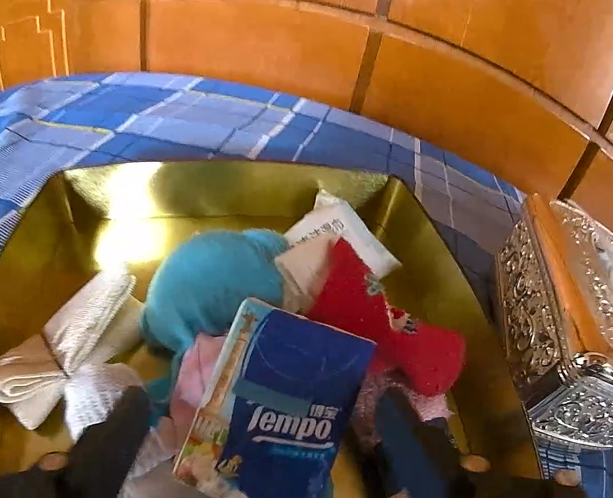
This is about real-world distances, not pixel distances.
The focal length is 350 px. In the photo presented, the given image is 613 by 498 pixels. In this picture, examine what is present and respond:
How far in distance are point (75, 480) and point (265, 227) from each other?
23.6 cm

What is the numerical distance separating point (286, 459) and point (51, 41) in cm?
144.8

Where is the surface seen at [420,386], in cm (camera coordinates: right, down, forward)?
(5.4, 6.1, 14.7)

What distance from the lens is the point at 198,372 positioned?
0.432 feet

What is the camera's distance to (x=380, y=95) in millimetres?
497

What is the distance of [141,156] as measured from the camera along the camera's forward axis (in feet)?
1.072

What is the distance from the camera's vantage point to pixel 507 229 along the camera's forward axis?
0.376 metres

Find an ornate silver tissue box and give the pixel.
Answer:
(585, 319)

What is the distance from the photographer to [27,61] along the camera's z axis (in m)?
0.912

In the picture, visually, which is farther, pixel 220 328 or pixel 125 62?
pixel 125 62

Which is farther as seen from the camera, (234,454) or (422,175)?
(422,175)

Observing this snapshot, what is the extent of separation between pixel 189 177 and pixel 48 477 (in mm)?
227

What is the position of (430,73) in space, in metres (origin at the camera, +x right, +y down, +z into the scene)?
(0.187, -0.262, 0.451)

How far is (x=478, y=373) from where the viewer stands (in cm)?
18.0

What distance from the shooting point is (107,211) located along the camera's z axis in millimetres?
245

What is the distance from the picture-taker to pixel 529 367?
0.562 ft

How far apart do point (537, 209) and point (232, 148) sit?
0.297 metres

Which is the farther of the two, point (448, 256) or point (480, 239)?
point (480, 239)
